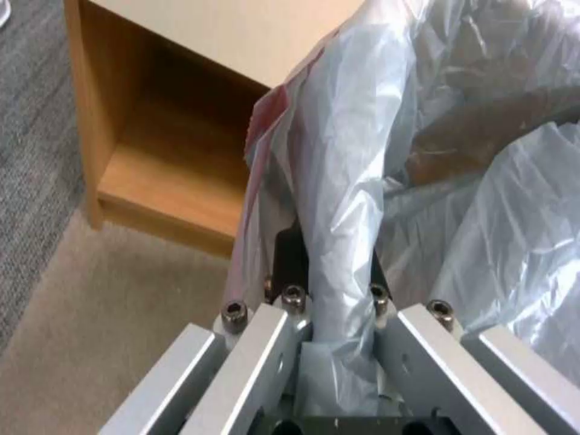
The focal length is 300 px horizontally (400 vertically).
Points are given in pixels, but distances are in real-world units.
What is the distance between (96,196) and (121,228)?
6.2 cm

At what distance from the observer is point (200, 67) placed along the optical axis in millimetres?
599

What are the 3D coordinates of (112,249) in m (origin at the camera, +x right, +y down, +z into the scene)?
(-0.264, 0.035, 0.435)

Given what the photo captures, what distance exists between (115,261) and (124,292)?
39 mm

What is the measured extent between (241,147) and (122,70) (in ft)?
0.68

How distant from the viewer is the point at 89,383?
0.35 metres

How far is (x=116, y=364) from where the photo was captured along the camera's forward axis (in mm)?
372

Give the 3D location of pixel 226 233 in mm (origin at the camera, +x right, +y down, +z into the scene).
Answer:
(-96, 17, 444)

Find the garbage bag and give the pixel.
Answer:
[338,200]

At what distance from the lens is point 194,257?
0.48m

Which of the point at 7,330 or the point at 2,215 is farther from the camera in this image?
the point at 2,215

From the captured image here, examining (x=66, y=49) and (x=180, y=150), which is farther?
(x=66, y=49)

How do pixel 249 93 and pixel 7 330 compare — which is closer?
pixel 7 330

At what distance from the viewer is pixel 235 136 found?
0.55 metres

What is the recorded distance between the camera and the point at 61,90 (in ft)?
1.71

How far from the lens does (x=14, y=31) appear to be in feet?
1.75

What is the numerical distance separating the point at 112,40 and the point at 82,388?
0.31 meters

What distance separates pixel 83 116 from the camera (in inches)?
12.83
